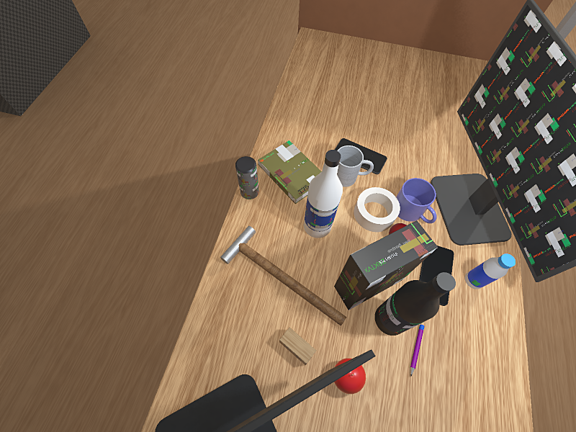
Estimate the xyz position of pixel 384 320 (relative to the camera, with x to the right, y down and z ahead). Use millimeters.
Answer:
(212, 229, 731)

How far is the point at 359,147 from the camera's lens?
3.378 ft

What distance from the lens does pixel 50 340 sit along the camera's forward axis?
143.2cm

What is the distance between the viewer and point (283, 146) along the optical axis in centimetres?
100.4

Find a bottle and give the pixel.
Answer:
[489,271]

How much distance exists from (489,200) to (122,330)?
148.2cm

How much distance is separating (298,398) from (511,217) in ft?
2.282

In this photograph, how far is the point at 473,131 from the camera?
891mm

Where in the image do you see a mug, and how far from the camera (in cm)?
[417,196], 94.4 cm

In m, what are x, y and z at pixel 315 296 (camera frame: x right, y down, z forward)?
(0.064, 0.191, 0.794)

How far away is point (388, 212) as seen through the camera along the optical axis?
3.032 feet

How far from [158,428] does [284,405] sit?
0.485m

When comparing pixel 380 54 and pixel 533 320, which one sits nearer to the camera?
pixel 380 54

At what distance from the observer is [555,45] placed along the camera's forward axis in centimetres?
63.0

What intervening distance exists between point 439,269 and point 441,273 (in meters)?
0.345

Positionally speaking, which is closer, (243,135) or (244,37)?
(243,135)

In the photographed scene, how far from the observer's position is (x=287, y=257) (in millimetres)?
864

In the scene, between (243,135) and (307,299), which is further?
(243,135)

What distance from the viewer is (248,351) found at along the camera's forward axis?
2.479ft
